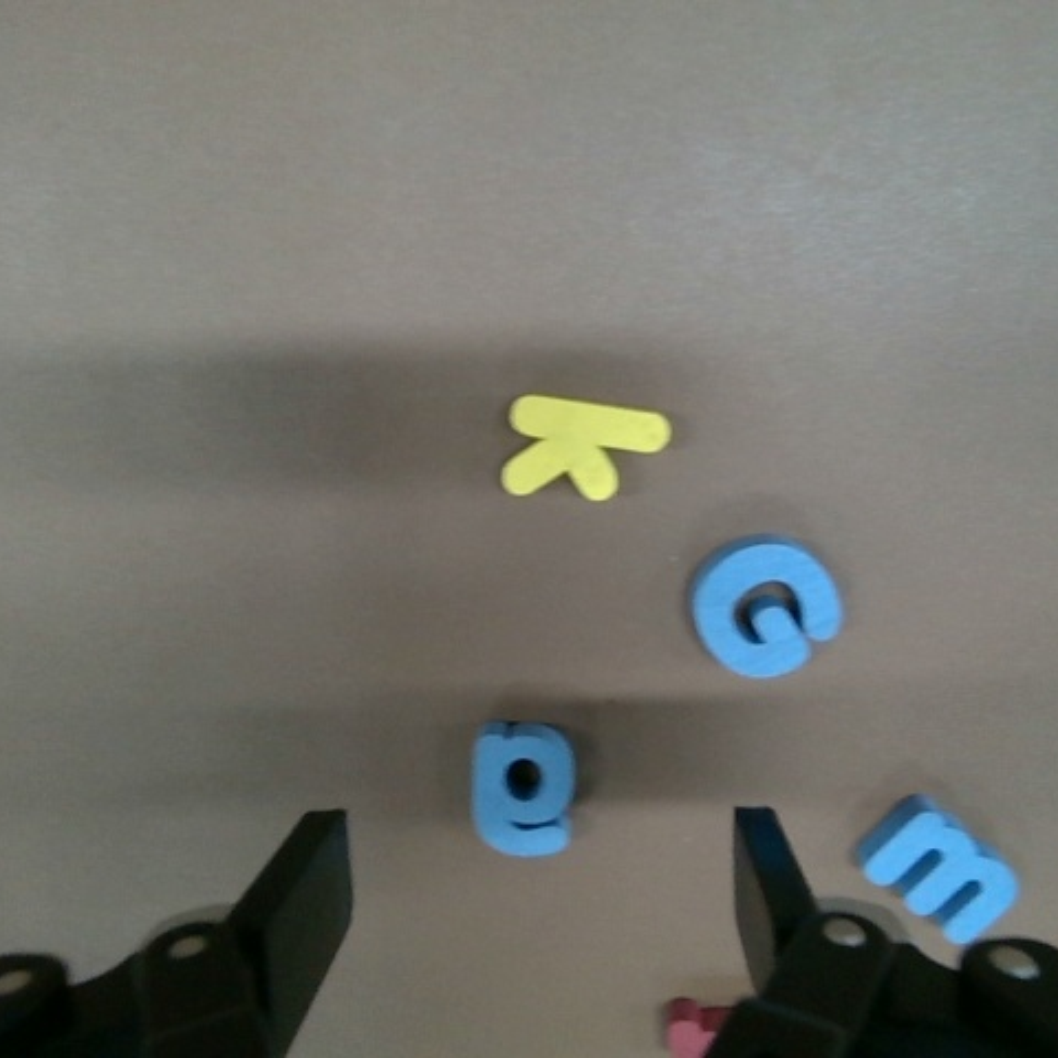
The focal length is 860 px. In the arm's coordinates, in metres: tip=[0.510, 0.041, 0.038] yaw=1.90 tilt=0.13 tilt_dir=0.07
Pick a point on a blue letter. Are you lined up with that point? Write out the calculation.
Blue letter: pixel (525, 783)
Spot straight below the gripper: (553, 743)
Error right in the picture ≈ -0.008 m
Error up in the picture ≈ -0.013 m
Picture right, in the arm's axes = (cos(yaw), sin(yaw)) = (cos(1.90), sin(1.90)) = (-0.323, 0.946)
Picture up, in the arm's axes = (-sin(yaw), cos(yaw)) = (-0.946, -0.323)
Move = error right × picture right + error up × picture up = -0.008 × (-0.323, 0.946) + (-0.013) × (-0.946, -0.323) = (0.015, -0.003) m
Goal = tip + move = (0.510, 0.041) + (0.015, -0.003) = (0.525, 0.038) m
Length of the move = √(0.015² + (-0.003)²) = 0.015 m
Lined up (within 0.02 m)? 0.015 < 0.02, so yes
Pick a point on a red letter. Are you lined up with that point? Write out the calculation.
Red letter: pixel (697, 1023)
Spot straight below the gripper: (553, 743)
Error right in the picture ≈ 0.037 m
Error up in the picture ≈ -0.083 m
Picture right, in the arm's axes = (cos(yaw), sin(yaw)) = (cos(1.90), sin(1.90)) = (-0.323, 0.946)
Picture up, in the arm's axes = (-sin(yaw), cos(yaw)) = (-0.946, -0.323)
Move = error right × picture right + error up × picture up = 0.037 × (-0.323, 0.946) + (-0.083) × (-0.946, -0.323) = (0.067, 0.062) m
Goal = tip + move = (0.510, 0.041) + (0.067, 0.062) = (0.577, 0.103) m
Length of the move = √(0.067² + 0.062²) = 0.091 m
Lined up (within 0.02 m)? 0.091 ≥ 0.02, so no
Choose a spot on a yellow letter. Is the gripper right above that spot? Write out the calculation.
Yellow letter: pixel (583, 446)
Spot straight below the gripper: (553, 743)
Error right in the picture ≈ 0.008 m
Error up in the picture ≈ 0.071 m
Picture right, in the arm's axes = (cos(yaw), sin(yaw)) = (cos(1.90), sin(1.90)) = (-0.323, 0.946)
Picture up, in the arm's axes = (-sin(yaw), cos(yaw)) = (-0.946, -0.323)
Move = error right × picture right + error up × picture up = 0.008 × (-0.323, 0.946) + 0.071 × (-0.946, -0.323) = (-0.070, -0.015) m
Goal = tip + move = (0.510, 0.041) + (-0.070, -0.015) = (0.440, 0.026) m
Length of the move = √((-0.070)² + (-0.015)²) = 0.072 m
Lined up (within 0.02 m)? 0.072 ≥ 0.02, so no
